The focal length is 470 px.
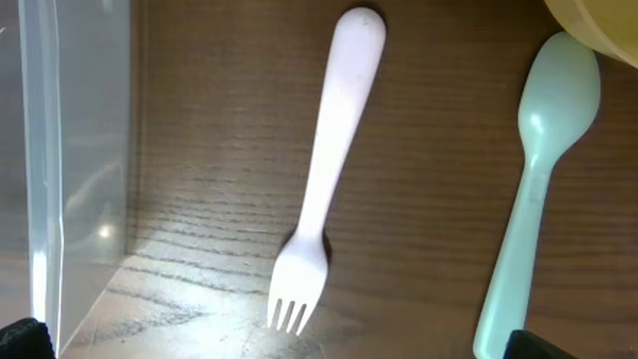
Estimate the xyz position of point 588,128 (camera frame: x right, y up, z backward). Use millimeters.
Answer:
(116, 22, -215)

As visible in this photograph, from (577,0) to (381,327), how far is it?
0.535ft

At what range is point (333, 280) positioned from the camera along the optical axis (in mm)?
234

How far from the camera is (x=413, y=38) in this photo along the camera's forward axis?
21.0 cm

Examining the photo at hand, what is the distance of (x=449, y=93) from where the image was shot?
0.215 m

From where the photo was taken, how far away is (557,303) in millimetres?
240

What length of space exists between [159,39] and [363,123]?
0.099 meters

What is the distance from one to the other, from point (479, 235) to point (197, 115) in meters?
0.144

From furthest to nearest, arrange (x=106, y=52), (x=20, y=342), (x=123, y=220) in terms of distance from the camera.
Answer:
(x=123, y=220), (x=106, y=52), (x=20, y=342)

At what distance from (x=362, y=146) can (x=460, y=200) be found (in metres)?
0.053

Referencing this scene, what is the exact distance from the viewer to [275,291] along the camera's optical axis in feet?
0.744

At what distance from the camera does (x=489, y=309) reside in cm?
23.5

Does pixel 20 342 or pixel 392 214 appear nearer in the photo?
pixel 20 342

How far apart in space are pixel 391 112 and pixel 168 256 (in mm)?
128

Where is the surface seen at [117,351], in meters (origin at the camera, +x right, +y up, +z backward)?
(-0.108, -0.092, -0.239)

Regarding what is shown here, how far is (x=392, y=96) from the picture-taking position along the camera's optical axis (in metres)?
0.215

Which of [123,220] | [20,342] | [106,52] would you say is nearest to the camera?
[20,342]

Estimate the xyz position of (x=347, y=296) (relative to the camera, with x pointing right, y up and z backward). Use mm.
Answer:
(14, -58, -236)

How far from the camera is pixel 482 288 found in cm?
23.7

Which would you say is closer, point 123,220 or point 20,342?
point 20,342

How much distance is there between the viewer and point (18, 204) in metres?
0.219

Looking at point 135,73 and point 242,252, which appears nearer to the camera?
point 135,73
